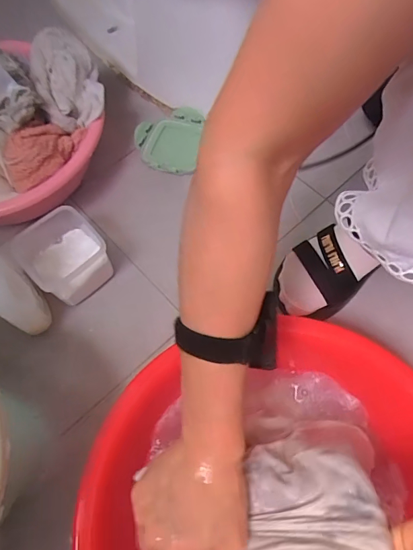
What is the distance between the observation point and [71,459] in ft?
1.583

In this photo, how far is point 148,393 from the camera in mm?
435

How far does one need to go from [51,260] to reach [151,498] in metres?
0.373

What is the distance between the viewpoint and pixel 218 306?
281 mm

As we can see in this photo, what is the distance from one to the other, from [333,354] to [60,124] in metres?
0.485

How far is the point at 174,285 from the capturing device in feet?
1.905

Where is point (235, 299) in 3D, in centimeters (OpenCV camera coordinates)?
(2.1, 1.7, 27.9)

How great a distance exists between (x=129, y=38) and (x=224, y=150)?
2.455ft

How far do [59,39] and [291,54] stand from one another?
536 millimetres

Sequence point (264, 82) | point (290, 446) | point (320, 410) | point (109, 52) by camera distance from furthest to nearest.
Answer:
1. point (109, 52)
2. point (320, 410)
3. point (290, 446)
4. point (264, 82)

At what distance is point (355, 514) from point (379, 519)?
1.7cm

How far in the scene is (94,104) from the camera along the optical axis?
56.9 centimetres

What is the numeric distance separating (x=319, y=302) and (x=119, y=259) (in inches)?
11.79

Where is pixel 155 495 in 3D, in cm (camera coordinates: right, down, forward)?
(-4.2, 17.9, 32.2)

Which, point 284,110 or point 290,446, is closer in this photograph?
point 284,110

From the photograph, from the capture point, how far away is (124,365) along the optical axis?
1.788ft

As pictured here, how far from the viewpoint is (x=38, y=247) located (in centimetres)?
56.9

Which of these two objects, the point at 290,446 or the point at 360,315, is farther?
the point at 360,315

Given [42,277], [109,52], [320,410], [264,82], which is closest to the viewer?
[264,82]

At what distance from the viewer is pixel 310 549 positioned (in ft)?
0.985

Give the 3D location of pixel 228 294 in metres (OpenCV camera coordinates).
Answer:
(0.015, 0.013, 0.277)

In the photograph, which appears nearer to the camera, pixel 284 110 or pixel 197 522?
pixel 284 110

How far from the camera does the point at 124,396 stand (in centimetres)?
42.0
